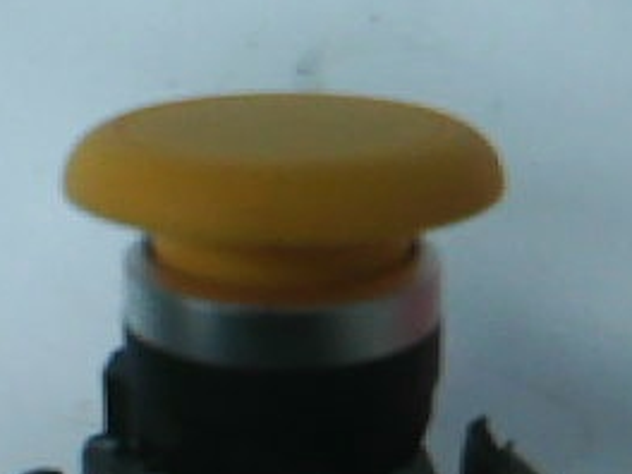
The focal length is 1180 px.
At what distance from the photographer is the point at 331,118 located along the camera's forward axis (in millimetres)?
112

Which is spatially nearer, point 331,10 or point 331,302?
point 331,302

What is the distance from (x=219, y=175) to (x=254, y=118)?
0.019 m

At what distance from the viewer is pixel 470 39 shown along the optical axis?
23.9 centimetres

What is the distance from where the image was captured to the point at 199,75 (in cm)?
24.1

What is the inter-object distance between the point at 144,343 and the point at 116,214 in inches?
0.44

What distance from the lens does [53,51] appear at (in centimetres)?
24.1

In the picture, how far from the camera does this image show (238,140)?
10.1 cm

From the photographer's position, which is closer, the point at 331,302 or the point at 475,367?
the point at 331,302

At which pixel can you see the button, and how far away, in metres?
(283, 199), 0.091 metres

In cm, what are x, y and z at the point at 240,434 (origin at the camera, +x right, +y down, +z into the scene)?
(-0.6, 1.6, 9.6)

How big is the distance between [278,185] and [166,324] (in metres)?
0.015

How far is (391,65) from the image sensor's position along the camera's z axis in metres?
0.240

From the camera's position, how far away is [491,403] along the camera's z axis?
244 mm

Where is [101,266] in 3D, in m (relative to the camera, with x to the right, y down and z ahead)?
(-0.045, 0.006, 0.244)

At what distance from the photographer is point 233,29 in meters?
0.240
